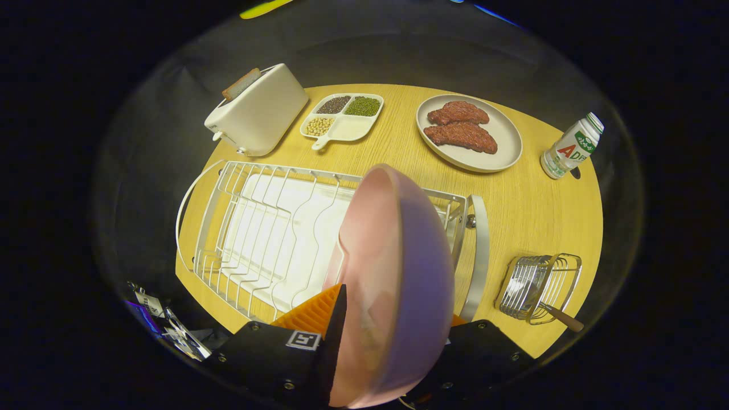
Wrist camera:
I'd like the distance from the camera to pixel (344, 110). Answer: approximately 12.6 inches
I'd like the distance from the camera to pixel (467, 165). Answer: approximately 9.3 inches
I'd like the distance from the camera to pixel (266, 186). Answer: approximately 12.6 inches
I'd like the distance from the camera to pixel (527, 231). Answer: approximately 8.3 inches
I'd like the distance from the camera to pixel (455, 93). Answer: approximately 12.7 inches
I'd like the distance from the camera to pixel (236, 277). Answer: approximately 10.8 inches
